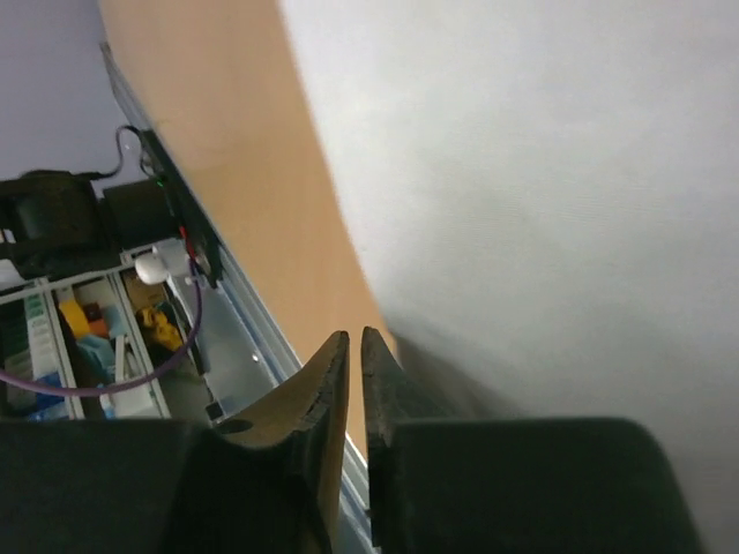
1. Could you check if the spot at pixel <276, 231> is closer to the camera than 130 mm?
No
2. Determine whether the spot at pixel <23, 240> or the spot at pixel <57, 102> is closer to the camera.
spot at pixel <23, 240>
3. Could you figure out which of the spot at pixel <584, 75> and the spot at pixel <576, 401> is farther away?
spot at pixel <576, 401>
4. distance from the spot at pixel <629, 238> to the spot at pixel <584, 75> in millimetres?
26
